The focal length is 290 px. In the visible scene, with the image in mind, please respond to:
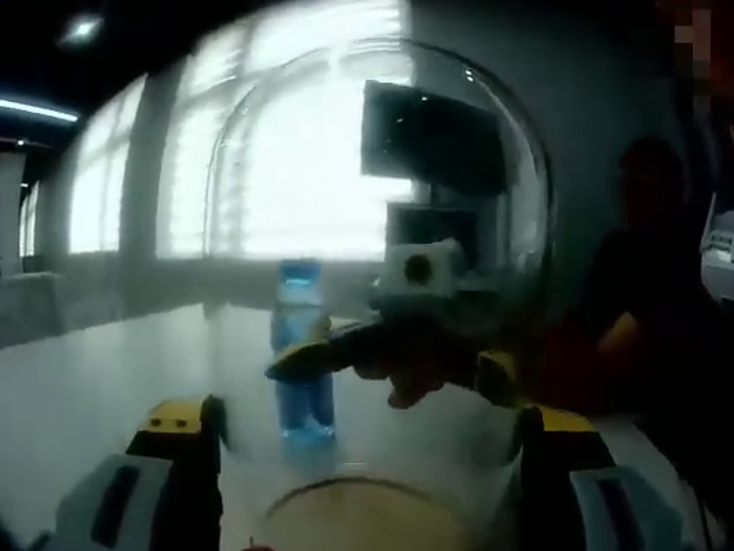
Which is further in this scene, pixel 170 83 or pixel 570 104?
pixel 170 83

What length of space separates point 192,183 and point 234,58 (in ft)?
3.317

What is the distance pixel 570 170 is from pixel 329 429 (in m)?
1.373

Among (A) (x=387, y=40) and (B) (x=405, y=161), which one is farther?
(A) (x=387, y=40)

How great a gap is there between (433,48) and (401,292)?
5.268 ft

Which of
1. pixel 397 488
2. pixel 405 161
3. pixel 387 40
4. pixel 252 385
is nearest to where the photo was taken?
pixel 397 488

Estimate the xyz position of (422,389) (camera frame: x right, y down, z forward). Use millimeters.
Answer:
(49, 102, 245)

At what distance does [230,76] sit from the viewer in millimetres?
1566

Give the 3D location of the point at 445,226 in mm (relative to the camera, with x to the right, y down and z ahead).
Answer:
(287, -180, 1037)

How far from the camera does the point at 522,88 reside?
3.528ft

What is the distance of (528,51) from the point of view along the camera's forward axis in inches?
40.76

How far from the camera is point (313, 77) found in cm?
140.6

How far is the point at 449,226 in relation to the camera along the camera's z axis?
103.5 cm

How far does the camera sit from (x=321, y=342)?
0.738 feet

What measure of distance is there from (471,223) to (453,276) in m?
0.852

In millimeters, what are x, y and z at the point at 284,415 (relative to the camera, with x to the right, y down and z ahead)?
(-91, 151, 283)

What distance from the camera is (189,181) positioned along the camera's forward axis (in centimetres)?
166.7

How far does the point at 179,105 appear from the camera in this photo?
5.579ft

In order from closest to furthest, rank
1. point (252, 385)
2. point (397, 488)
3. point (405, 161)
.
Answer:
point (397, 488) → point (252, 385) → point (405, 161)

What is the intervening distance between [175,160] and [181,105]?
51.7cm

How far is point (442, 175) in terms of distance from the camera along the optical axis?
0.940 m

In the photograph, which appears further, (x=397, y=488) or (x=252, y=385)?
(x=252, y=385)

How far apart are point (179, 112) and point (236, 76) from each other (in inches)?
23.46
